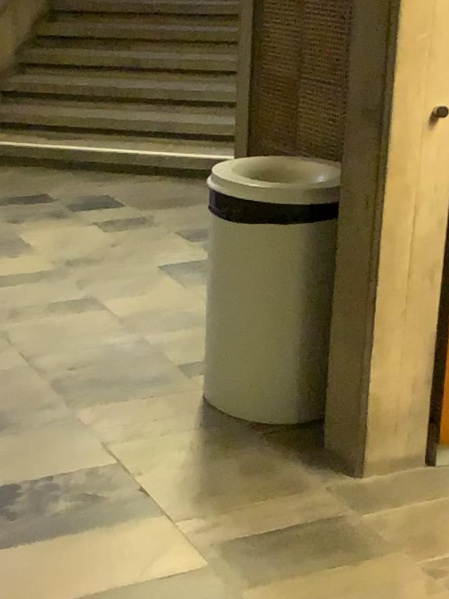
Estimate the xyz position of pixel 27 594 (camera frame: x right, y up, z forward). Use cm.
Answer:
(-44, -66, 249)

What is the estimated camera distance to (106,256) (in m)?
4.90

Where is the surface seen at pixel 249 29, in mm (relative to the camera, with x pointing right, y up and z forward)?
(84, 912, 3785)

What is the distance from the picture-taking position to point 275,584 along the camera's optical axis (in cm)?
260

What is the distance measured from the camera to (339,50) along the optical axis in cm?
358

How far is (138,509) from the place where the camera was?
9.43 feet

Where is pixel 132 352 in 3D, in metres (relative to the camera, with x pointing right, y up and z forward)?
(-0.32, -0.18, 3.90)

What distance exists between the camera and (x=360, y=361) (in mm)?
2997

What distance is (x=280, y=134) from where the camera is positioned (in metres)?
3.81

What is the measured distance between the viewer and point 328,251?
3.17 m

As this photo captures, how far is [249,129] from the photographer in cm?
388

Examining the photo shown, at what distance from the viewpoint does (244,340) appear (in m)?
3.31
